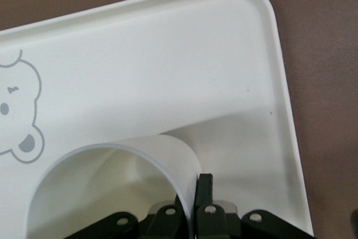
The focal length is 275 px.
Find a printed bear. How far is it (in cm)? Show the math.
Position in the image: (11, 106)
Edge pixels: (15, 59), (15, 157)
Size in the image = 157 − 59 = 98 px
True size ≈ 7.9 cm
Depth = focal length × true size / size in the image = 275 × 7.9 / 98 = 22.2 cm
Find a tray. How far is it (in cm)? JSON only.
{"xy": [164, 45], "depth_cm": 19.9}
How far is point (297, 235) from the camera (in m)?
0.099
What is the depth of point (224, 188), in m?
0.191
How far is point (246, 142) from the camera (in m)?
0.189
